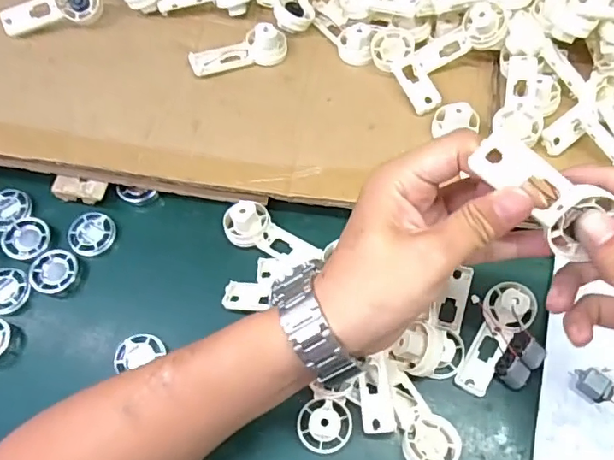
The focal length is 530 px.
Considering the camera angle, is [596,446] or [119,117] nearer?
[596,446]

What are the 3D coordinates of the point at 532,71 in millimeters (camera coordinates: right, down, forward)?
(198, -137, 460)

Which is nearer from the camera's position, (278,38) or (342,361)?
(342,361)

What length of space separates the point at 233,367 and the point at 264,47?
1.166 feet

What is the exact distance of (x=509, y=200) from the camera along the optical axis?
0.815 ft

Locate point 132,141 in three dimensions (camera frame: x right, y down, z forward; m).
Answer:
(-0.152, -0.076, 0.492)

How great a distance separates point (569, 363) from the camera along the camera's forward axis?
0.39 metres

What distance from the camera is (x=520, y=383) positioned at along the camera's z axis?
0.38m

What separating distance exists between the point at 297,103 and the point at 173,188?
138mm

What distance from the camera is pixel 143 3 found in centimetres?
56.5

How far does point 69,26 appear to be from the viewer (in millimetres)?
567

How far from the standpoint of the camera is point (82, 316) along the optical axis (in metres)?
0.46

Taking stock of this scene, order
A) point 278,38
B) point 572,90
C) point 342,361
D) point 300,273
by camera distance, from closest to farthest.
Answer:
point 342,361 < point 300,273 < point 572,90 < point 278,38

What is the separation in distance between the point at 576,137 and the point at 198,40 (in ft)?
1.23

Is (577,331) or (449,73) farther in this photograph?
(449,73)

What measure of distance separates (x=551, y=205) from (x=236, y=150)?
0.30 m

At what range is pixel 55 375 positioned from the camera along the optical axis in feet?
1.44

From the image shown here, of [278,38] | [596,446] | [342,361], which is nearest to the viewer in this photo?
[342,361]

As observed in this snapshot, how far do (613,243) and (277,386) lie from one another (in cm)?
18.7

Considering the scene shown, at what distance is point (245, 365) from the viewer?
0.893ft

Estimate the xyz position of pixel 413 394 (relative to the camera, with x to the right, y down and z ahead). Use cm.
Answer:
(8.0, 12.3, 38.0)

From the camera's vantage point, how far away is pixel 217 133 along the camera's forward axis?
498 millimetres

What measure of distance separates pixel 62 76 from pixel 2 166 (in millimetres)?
104
